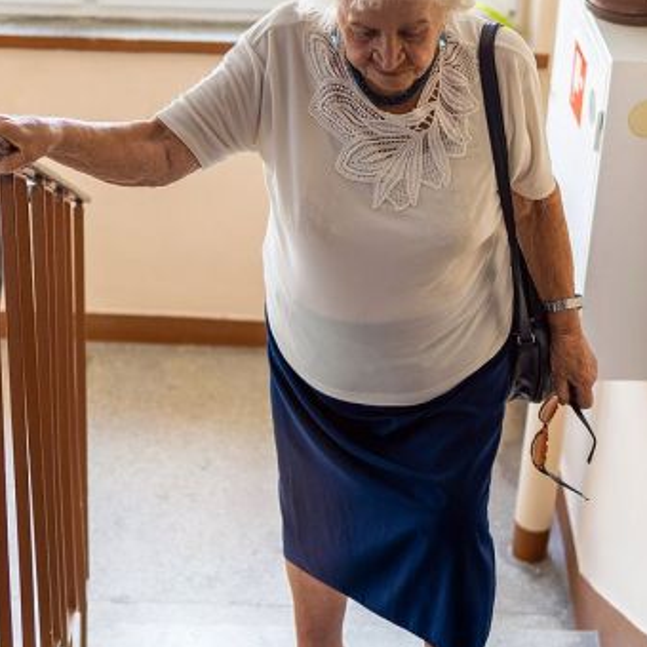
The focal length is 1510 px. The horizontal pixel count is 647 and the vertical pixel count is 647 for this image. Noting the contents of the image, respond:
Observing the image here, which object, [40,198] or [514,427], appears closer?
[40,198]

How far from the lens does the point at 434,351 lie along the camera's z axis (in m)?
2.30

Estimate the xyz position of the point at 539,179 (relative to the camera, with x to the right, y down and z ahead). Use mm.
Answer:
(326, -217, 2282)

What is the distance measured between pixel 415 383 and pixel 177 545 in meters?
1.75

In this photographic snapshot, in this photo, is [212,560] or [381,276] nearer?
[381,276]

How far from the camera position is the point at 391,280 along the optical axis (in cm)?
221

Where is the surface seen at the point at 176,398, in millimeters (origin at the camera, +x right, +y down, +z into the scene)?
(-440, 224, 4485)

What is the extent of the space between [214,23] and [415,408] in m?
2.32

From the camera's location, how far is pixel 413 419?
2349mm

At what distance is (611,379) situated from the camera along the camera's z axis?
9.91 ft

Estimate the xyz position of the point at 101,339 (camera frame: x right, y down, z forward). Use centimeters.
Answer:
(-70, 5, 473)

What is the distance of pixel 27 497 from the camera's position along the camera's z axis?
7.35 feet

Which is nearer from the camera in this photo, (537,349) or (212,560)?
(537,349)

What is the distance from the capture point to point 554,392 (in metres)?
2.51

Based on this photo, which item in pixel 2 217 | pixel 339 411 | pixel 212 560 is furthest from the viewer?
pixel 212 560

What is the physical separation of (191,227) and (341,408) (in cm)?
221

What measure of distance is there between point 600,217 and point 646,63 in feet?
0.97

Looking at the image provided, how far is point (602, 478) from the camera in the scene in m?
3.41

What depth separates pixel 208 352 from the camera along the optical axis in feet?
15.4

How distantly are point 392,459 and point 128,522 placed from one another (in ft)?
5.73

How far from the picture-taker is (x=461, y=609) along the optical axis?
2.44m

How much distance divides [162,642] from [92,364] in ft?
4.57

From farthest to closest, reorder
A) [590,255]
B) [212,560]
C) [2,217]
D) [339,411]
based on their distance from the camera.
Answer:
[212,560] → [590,255] → [339,411] → [2,217]
